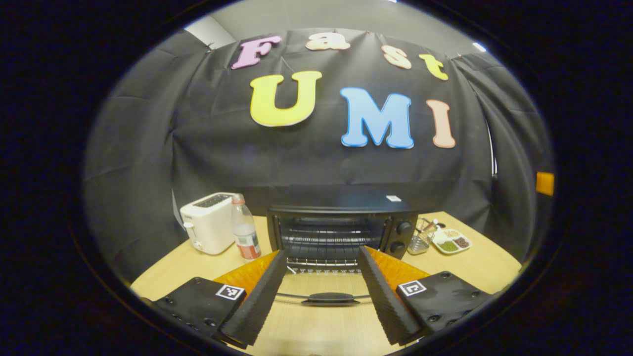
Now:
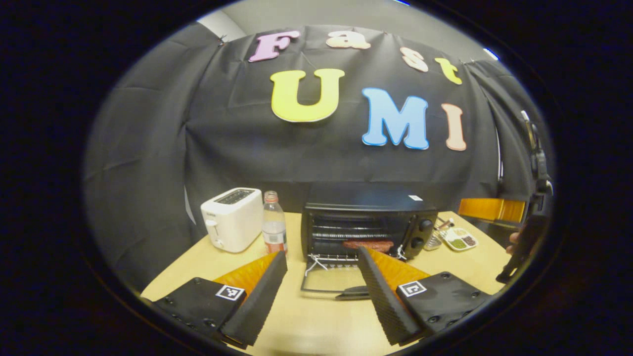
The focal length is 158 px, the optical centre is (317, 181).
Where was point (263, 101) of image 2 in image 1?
[244, 107]
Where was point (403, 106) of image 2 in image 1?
[384, 104]
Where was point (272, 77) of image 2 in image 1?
[251, 83]
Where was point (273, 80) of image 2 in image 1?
[253, 86]
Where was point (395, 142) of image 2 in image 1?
[377, 142]
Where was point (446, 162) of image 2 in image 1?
[434, 160]
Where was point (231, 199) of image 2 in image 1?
[210, 203]
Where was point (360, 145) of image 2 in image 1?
[340, 147]
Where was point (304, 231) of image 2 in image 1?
[272, 233]
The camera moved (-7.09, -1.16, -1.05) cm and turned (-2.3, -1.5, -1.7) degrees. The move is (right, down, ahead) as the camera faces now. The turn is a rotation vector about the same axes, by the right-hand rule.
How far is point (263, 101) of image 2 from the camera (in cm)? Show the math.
Match in image 1: (244, 107)
Lens distortion: too large to triangulate
Depth by eye: about 61.3 cm
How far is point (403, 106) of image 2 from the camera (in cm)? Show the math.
Match in image 1: (384, 104)
Lens distortion: too large to triangulate
Depth by eye: about 59.2 cm
